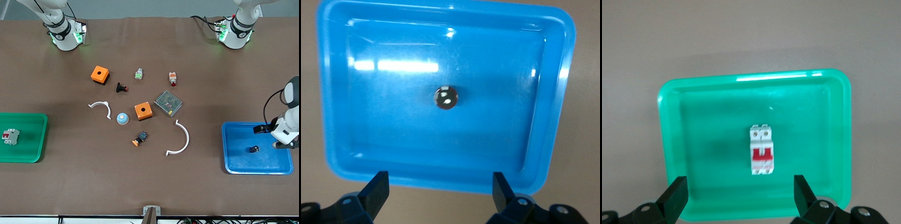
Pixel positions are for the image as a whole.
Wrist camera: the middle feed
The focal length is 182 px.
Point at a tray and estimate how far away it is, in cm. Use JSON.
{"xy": [385, 121], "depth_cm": 28.7}
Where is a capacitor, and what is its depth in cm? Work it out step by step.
Pixel: (446, 97)
Edge pixels: (438, 106), (454, 89)
Span in the image = √((454 − 438)² + (106 − 89)²) = 23 px
Real span ≈ 3.0 cm
Depth = focal length × real span / span in the image = 182 × 3.0 / 23 = 23.7 cm
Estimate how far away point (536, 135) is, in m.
0.272
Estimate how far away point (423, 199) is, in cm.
31.3
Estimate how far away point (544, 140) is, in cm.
25.9
